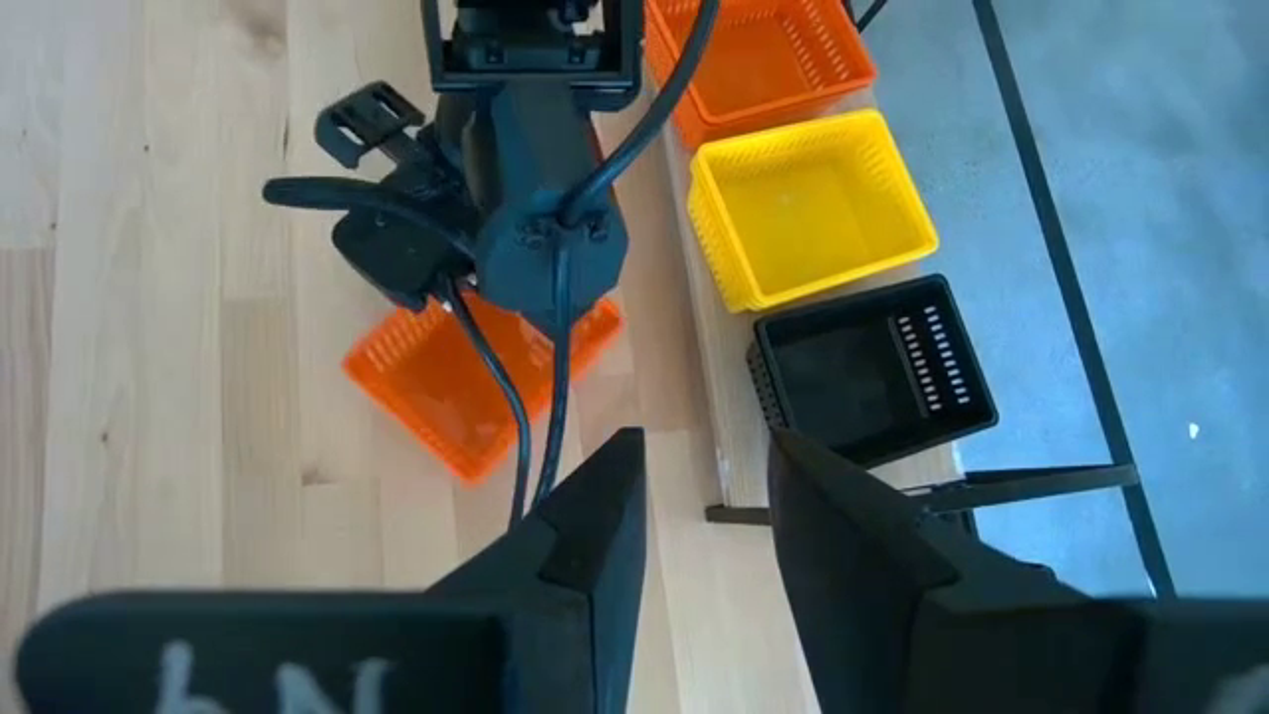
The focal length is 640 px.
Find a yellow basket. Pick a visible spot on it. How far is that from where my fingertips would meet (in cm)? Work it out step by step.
Where the fingertips would meet: at (696, 465), depth ≈ 10.9 cm
Yellow basket: at (807, 215), depth ≈ 49.8 cm
Ahead = object depth − fingertip depth = 49.8 − 10.9 = 38.9 cm
Right of the fingertips ≈ 12.5 cm
Down from the fingertips ≈ -12.9 cm
Straight-line distance = √(ahead² + right² + down²) = √(38.9² + 12.5² + (-12.9)²) = 42.8 cm
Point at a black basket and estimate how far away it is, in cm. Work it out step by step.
Location: (865, 373)
Opposite edges: (764, 410), (967, 342)
Apparent size = √((967 − 764)² + (410 − 342)²) = 214 px
Actual size ≈ 15.7 cm
Depth = focal length × actual size / apparent size = 640 × 15.7 / 214 = 47.0 cm
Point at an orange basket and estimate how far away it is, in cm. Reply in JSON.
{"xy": [417, 365], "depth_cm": 45.7}
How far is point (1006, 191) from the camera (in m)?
1.721
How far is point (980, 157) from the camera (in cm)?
172.4
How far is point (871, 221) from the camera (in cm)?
48.9
